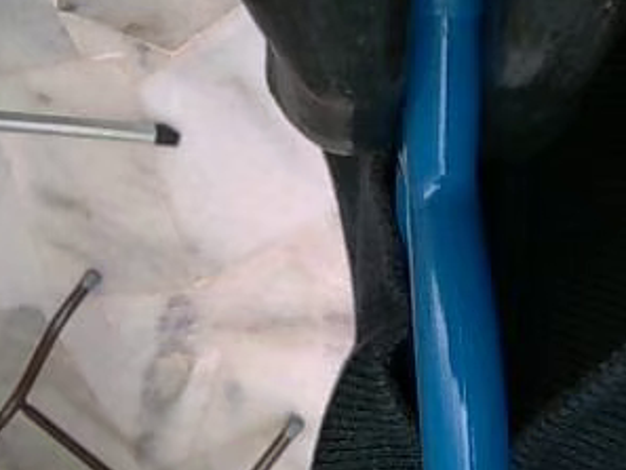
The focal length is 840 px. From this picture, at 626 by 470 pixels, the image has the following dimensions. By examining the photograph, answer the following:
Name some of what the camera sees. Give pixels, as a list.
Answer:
- blue hanger (450, 336)

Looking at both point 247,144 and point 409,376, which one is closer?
point 409,376

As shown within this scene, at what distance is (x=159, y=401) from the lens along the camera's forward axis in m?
1.349

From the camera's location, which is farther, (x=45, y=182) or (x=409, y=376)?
(x=45, y=182)

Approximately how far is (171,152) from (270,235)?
17.8 cm

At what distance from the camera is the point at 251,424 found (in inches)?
50.05

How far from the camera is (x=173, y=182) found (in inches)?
46.16

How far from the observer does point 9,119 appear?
104.1cm

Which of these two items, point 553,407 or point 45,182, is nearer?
point 553,407

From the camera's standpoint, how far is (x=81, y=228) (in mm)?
1293

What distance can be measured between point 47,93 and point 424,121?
1231 mm

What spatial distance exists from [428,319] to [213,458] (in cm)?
130.9

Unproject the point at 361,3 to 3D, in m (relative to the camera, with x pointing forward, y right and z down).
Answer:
(0.064, 0.004, -0.018)

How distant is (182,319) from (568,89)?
121.5 centimetres

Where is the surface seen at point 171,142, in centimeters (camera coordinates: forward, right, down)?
(113.8, -18.8, -12.5)

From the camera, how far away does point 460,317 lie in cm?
8.4

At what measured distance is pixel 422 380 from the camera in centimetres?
8.5

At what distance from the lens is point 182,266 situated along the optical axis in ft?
4.002
